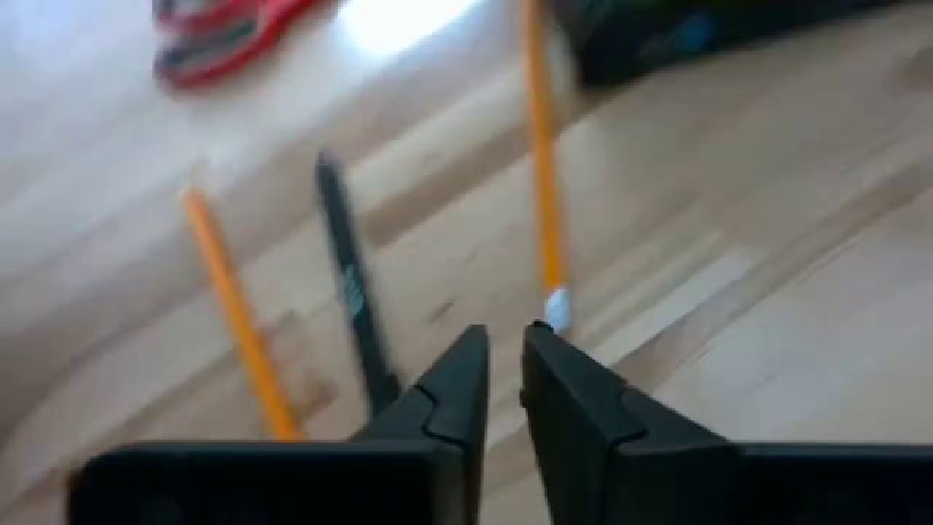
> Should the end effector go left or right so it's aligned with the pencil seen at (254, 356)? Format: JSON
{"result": "left"}
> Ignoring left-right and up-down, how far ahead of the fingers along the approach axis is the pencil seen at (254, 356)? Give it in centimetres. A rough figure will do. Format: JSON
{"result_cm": 7}
